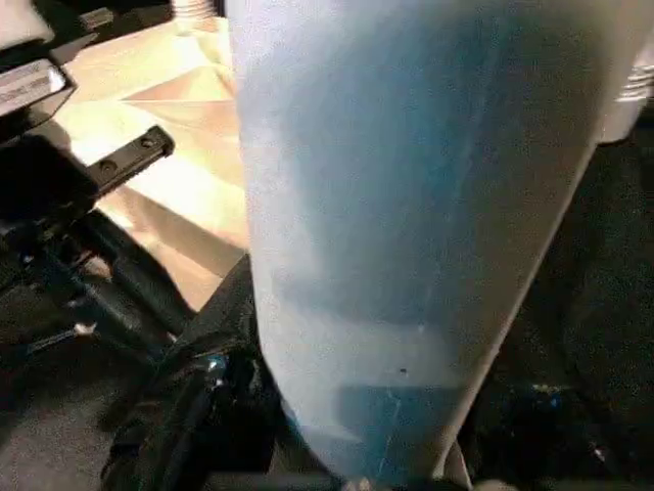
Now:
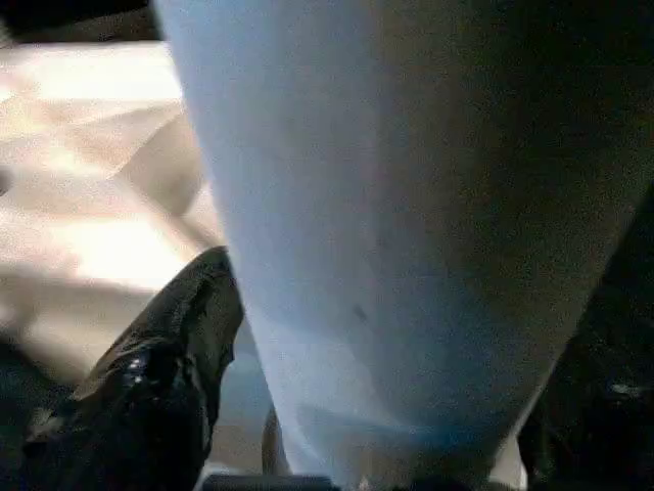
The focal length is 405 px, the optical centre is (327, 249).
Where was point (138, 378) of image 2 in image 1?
on the gripper
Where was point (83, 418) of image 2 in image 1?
on the gripper
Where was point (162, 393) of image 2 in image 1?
on the gripper
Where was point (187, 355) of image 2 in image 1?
on the gripper
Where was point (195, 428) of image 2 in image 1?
on the gripper
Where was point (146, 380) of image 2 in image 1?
on the gripper
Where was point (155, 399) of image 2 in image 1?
on the gripper
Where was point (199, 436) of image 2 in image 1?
on the gripper
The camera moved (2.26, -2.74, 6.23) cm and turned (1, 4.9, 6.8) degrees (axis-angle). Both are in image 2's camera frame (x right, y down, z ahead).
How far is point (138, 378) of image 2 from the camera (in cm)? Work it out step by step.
In image 1: it moves with the camera, so can't triangulate
Estimated depth ≈ 6.1 cm
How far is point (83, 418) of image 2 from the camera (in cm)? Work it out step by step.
In image 1: it moves with the camera, so can't triangulate
Estimated depth ≈ 5.6 cm
